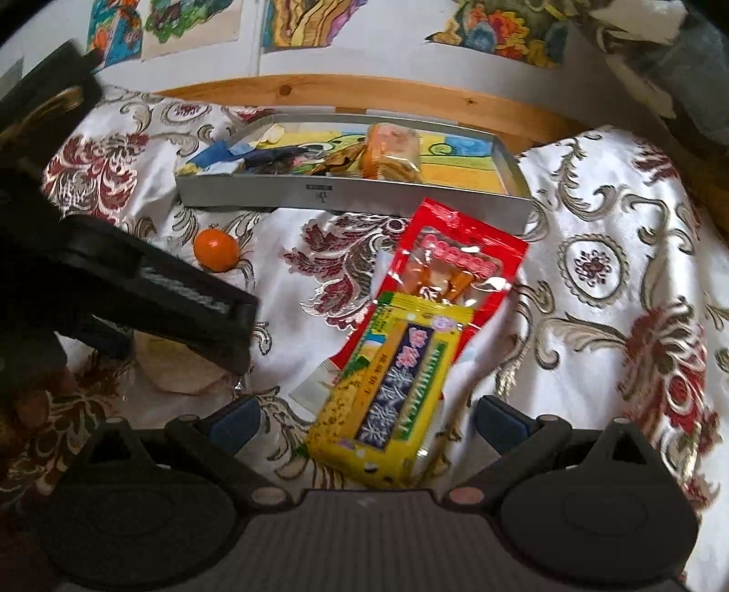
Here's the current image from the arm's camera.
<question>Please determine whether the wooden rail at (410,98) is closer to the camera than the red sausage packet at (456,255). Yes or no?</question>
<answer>No.</answer>
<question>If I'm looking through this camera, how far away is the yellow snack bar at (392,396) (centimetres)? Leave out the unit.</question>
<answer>15.9</answer>
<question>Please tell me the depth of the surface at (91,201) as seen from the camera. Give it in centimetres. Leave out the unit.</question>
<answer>25.3</answer>
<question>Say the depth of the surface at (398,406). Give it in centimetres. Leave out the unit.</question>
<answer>15.5</answer>
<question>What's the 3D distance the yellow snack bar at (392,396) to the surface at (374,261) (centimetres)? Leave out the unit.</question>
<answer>11.8</answer>
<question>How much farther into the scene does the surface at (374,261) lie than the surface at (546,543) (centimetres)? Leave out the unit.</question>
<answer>20.7</answer>
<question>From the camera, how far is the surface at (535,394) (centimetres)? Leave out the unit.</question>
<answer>17.0</answer>
